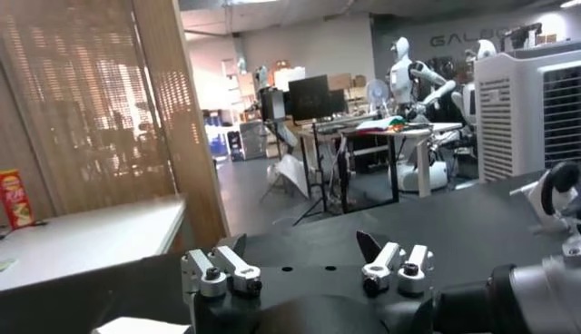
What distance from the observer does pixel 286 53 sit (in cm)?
569.0

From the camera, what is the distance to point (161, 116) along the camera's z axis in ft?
4.307

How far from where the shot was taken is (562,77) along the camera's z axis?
1.203m

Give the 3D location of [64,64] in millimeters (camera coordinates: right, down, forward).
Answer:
(-908, -427, 1188)

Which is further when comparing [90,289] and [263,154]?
[263,154]

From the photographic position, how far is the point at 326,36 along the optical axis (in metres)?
5.674

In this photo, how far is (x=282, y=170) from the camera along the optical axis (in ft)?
10.917

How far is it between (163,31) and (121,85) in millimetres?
364

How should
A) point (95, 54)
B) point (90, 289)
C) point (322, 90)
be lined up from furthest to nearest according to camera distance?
1. point (322, 90)
2. point (95, 54)
3. point (90, 289)

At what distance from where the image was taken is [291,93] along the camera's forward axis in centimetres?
239.0

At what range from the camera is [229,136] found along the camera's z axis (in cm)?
619.5

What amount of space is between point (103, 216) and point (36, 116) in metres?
0.532

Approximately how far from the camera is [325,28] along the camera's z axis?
5.633m

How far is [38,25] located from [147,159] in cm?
63.2

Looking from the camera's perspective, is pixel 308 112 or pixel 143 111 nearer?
pixel 143 111

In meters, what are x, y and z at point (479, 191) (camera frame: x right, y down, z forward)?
(0.462, 0.049, 0.725)

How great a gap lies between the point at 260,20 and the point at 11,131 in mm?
4851

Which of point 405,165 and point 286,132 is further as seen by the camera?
point 286,132

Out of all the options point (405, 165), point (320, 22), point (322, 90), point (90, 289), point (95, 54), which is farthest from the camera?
point (320, 22)

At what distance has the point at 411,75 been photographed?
9.199ft

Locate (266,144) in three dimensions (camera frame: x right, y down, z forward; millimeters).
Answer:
(-482, -538, 6012)

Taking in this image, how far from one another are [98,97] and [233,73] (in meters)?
4.809

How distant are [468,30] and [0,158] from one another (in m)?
7.003
